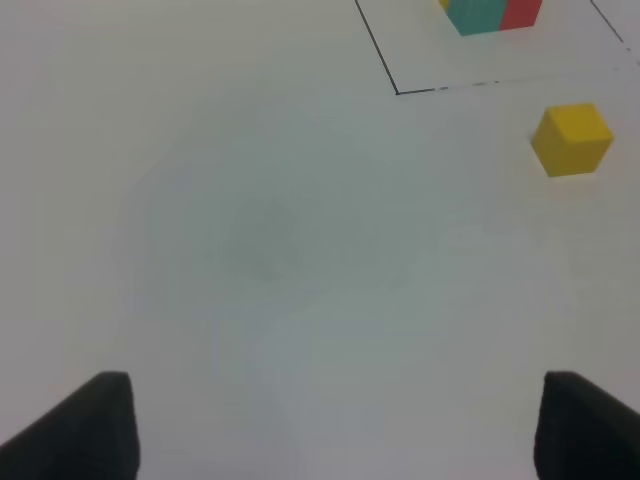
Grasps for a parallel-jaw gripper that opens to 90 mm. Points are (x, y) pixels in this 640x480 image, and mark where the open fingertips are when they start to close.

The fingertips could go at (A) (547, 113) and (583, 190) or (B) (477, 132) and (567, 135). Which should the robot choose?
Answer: A

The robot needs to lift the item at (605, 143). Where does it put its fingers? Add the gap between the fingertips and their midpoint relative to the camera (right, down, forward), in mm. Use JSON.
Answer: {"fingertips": [[520, 137], [610, 162]], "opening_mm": 72, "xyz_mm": [193, -76, 493]}

